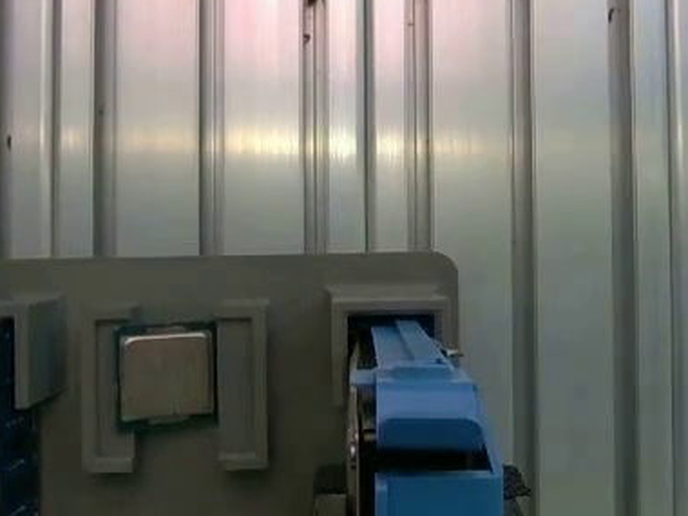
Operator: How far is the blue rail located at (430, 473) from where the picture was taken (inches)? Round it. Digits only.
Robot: 5
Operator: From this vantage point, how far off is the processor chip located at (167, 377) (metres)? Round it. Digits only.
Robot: 0.26
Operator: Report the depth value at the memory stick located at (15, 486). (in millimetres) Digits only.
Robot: 254
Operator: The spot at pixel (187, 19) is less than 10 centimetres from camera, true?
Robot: No.
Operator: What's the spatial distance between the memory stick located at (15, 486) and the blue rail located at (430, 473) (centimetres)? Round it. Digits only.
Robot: 19
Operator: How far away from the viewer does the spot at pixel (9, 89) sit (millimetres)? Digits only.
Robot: 277
